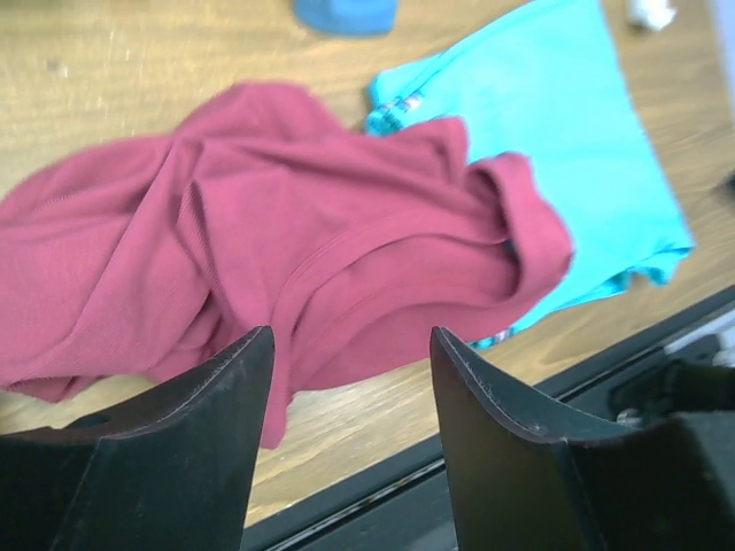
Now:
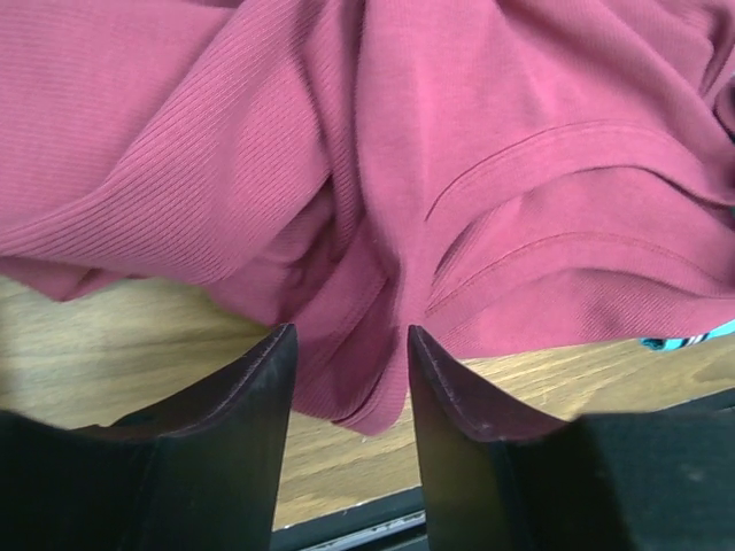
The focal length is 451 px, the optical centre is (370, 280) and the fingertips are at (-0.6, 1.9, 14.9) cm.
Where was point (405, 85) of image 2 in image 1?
[238, 233]
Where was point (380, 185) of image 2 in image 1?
[236, 291]
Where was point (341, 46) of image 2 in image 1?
[196, 221]
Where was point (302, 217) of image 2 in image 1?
[200, 319]
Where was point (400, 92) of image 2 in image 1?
[235, 238]
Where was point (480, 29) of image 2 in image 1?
[281, 187]
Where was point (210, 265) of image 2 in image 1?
[142, 360]
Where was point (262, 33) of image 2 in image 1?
[149, 227]
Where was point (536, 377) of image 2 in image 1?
[406, 387]
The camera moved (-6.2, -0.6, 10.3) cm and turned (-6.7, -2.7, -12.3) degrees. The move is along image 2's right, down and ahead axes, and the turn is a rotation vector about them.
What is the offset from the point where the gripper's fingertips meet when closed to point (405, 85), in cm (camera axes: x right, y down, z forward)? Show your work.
Same point in image 1: (238, 233)
Lens distortion: small
Corrected for the turn = (238, 233) rotated by (6.7, 2.7, 12.3) degrees = (277, 155)
Parallax in x = 277 - 405 = -128 px
Pixels from centre = 277 - 370 = -93 px
Depth = (focal length * move right - pixels from centre * move ahead) / parallax = (451 * (-6.2) - (-93) * 10.3) / (-128) = (-2796.2 - (-957.9)) / (-128) = -1838.3 / (-128) = 14.4 cm
Right of the camera = (x - centre x) * depth / focal length = (405 - 370) * 14.4 / 451 = 1.1 cm
Down from the camera = (y - centre y) * depth / focal length = (85 - 280) * 14.4 / 451 = -6.2 cm
From the fingertips = (right, down, depth) - fingertips = (1.1, -6.2, 14.4) - (-0.6, 1.9, 14.9) = (1.7, -8.1, -0.5) cm
Would closing now pinch that exact spot? no
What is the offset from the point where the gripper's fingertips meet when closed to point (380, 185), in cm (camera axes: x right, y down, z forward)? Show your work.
Same point in image 1: (236, 291)
Lens distortion: small
Corrected for the turn = (236, 291) rotated by (6.7, 2.7, 12.3) degrees = (264, 212)
Parallax in x = 264 - 380 = -116 px
Pixels from centre = 264 - 370 = -106 px
Depth = (focal length * move right - pixels from centre * move ahead) / parallax = (451 * (-6.2) - (-106) * 10.3) / (-116) = (-2796.2 - (-1091.8)) / (-116) = -1704.4 / (-116) = 14.7 cm
Right of the camera = (x - centre x) * depth / focal length = (380 - 370) * 14.7 / 451 = 0.3 cm
Down from the camera = (y - centre y) * depth / focal length = (185 - 280) * 14.7 / 451 = -3.1 cm
From the fingertips = (right, down, depth) - fingertips = (0.3, -3.1, 14.7) - (-0.6, 1.9, 14.9) = (0.9, -5.0, -0.2) cm
Would closing now pinch that exact spot? no
